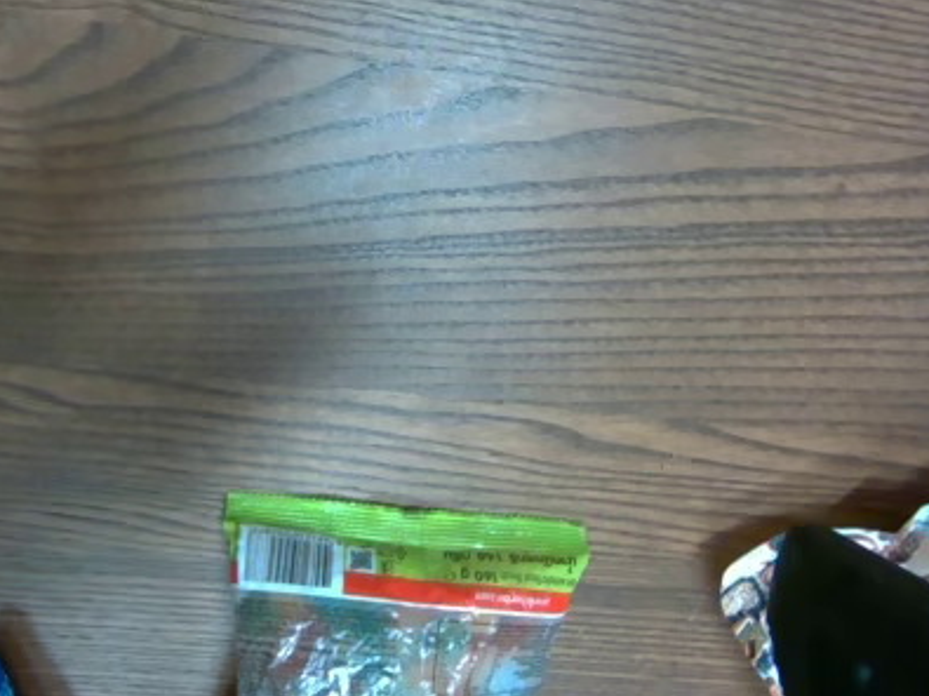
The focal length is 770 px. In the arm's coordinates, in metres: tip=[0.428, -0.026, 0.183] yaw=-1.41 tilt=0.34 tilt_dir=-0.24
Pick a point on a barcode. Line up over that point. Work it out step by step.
Barcode: pixel (288, 560)
Spot straight below the gripper: (282, 312)
Error right in the image ≈ 0.001 m
Error up in the image ≈ -0.087 m
Image right, in the arm's axes = (cos(yaw), sin(yaw)) = (cos(-1.41), sin(-1.41)) = (0.160, -0.987)
Image up, in the arm's axes = (-sin(yaw), cos(yaw)) = (0.987, 0.160)
Move = error right * image right + error up * image up = 0.001 * (0.160, -0.987) + (-0.087) * (0.987, 0.160) = (-0.086, -0.015) m
New position = tip + move = (0.428, -0.026) + (-0.086, -0.015) = (0.342, -0.041) m
Length of the move = sqrt((-0.086)^2 + (-0.015)^2) = 0.087 m
Lined up before moving (within 0.02 m)? 0.087 >= 0.02, so no
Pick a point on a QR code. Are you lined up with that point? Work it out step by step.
QR code: pixel (361, 553)
Spot straight below the gripper: (282, 312)
Error right in the image ≈ 0.028 m
Error up in the image ≈ -0.088 m
Image right, in the arm's axes = (cos(yaw), sin(yaw)) = (cos(-1.41), sin(-1.41)) = (0.160, -0.987)
Image up, in the arm's axes = (-sin(yaw), cos(yaw)) = (0.987, 0.160)
Move = error right * image right + error up * image up = 0.028 * (0.160, -0.987) + (-0.088) * (0.987, 0.160) = (-0.082, -0.042) m
New position = tip + move = (0.428, -0.026) + (-0.082, -0.042) = (0.346, -0.068) m
Length of the move = sqrt((-0.082)^2 + (-0.042)^2) = 0.092 m
Lined up (within 0.02 m)? 0.092 >= 0.02, so no
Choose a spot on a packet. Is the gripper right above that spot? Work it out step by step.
Packet: pixel (403, 600)
Spot straight below the gripper: (282, 312)
Error right in the image ≈ 0.042 m
Error up in the image ≈ -0.100 m
Image right, in the arm's axes = (cos(yaw), sin(yaw)) = (cos(-1.41), sin(-1.41)) = (0.160, -0.987)
Image up, in the arm's axes = (-sin(yaw), cos(yaw)) = (0.987, 0.160)
Move = error right * image right + error up * image up = 0.042 * (0.160, -0.987) + (-0.100) * (0.987, 0.160) = (-0.092, -0.057) m
New position = tip + move = (0.428, -0.026) + (-0.092, -0.057) = (0.336, -0.083) m
Length of the move = sqrt((-0.092)^2 + (-0.057)^2) = 0.108 m
Lined up (within 0.02 m)? 0.108 >= 0.02, so no
